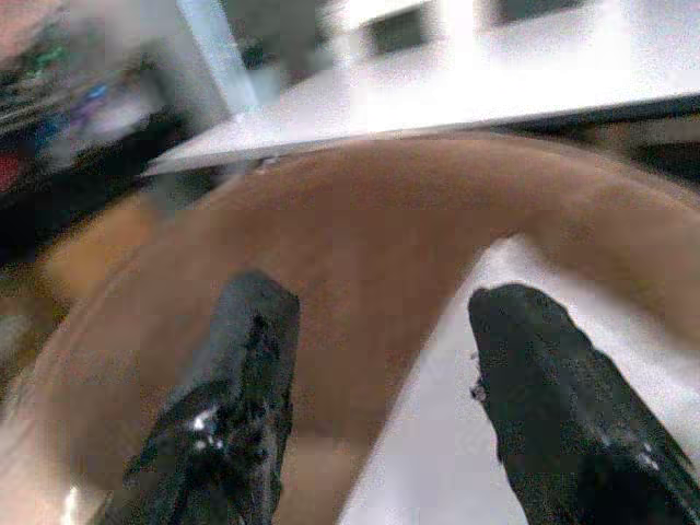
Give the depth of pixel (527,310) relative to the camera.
0.078 meters
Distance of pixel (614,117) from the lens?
0.407 meters
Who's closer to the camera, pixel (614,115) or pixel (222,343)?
pixel (222,343)
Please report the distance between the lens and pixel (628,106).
0.403 meters
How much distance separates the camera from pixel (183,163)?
0.866 meters
